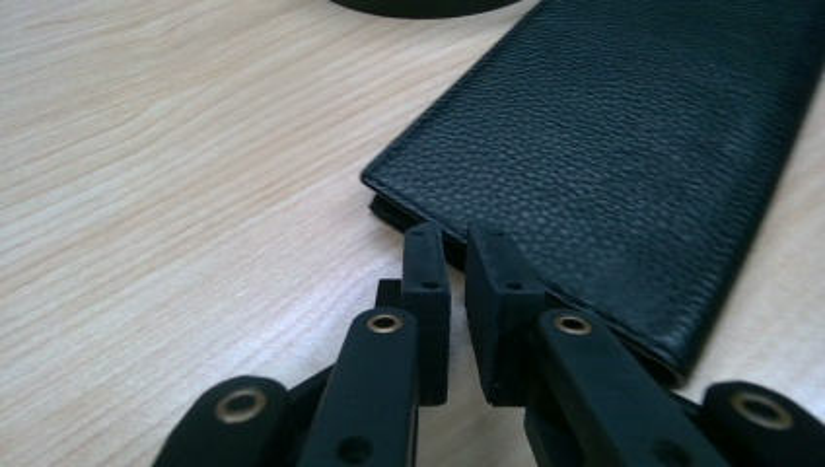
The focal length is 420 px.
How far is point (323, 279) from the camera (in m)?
0.12
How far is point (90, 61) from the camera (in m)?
0.18
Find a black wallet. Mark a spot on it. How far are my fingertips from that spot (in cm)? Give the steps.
Where the fingertips would meet: pixel (448, 261), depth ~ 11.4 cm
Black wallet: pixel (602, 144), depth ~ 12.1 cm
Forward = object depth - fingertip depth = 12.1 - 11.4 = 0.7 cm
Right of the fingertips ~ 4.5 cm
Down from the fingertips ~ -3.3 cm
Straight-line distance = sqrt(forward**2 + right**2 + down**2) = sqrt(0.7**2 + 4.5**2 + (-3.3)**2) = 5.6 cm
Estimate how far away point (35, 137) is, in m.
0.16
